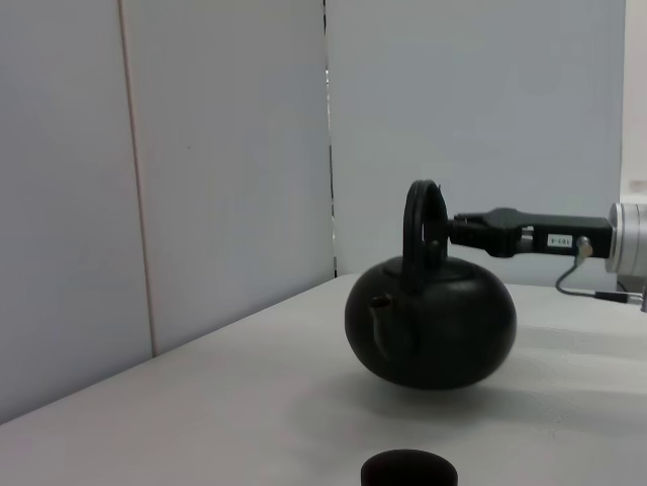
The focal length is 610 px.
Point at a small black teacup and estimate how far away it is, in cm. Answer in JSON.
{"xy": [409, 471], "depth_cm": 33.8}
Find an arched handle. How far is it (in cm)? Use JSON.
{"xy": [425, 215], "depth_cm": 45.4}
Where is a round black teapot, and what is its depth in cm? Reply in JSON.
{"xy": [434, 324], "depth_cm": 41.8}
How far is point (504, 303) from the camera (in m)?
0.44
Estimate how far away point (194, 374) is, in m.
0.57
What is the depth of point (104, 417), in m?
0.49
